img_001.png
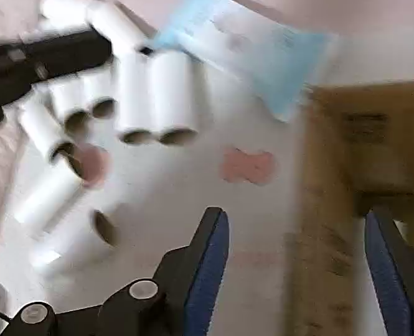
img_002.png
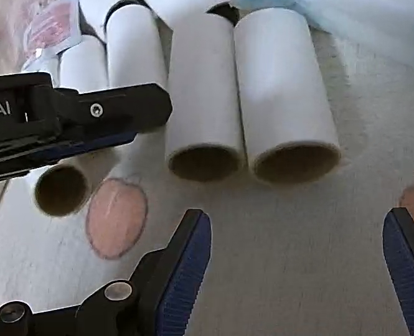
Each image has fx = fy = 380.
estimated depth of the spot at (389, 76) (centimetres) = 19
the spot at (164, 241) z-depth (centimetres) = 21
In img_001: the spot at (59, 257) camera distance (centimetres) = 40
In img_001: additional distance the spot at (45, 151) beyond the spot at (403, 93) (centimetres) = 29
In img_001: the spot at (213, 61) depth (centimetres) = 39
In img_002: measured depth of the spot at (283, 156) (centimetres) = 20
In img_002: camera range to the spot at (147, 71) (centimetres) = 24
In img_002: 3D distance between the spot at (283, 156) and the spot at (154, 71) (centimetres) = 10
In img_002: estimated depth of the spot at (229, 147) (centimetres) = 19
